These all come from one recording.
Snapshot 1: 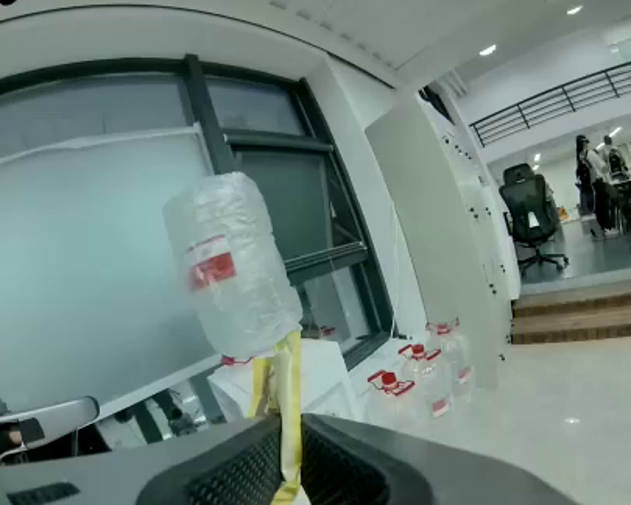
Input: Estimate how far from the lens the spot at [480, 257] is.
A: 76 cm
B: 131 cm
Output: B: 131 cm
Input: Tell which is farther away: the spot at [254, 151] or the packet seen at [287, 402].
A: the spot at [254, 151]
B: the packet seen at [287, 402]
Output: A: the spot at [254, 151]
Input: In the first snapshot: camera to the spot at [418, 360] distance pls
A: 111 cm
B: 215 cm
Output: A: 111 cm
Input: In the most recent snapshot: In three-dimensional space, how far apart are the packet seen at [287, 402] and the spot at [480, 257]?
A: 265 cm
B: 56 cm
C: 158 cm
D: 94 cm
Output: C: 158 cm
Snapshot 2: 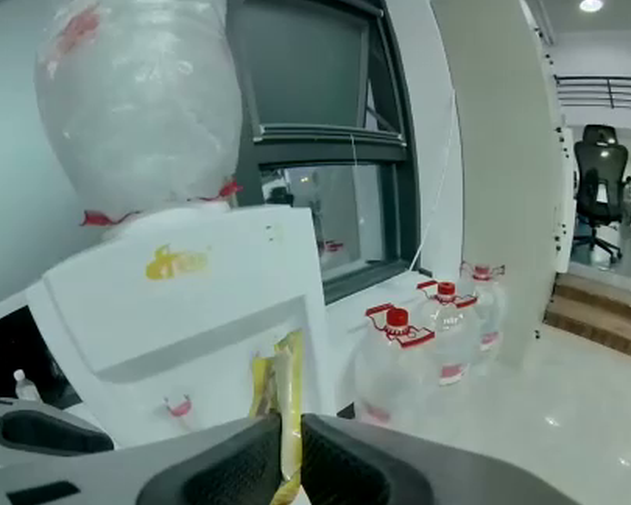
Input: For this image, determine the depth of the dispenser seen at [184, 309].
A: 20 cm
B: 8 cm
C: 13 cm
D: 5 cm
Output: A: 20 cm
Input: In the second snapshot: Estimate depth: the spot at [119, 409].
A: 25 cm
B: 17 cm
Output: B: 17 cm
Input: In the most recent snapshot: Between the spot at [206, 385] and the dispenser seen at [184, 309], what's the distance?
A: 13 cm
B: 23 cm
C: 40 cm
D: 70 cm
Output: A: 13 cm
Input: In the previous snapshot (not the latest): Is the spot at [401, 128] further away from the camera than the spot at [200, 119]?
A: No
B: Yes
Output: B: Yes
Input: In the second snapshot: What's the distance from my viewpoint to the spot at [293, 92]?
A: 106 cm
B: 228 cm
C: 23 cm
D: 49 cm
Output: A: 106 cm
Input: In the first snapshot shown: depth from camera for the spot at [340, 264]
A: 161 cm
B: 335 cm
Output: A: 161 cm
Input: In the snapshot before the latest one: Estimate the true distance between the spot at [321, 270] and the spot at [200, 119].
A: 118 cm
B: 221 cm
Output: A: 118 cm
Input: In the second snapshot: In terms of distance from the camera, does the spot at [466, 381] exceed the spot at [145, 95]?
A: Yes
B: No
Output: A: Yes
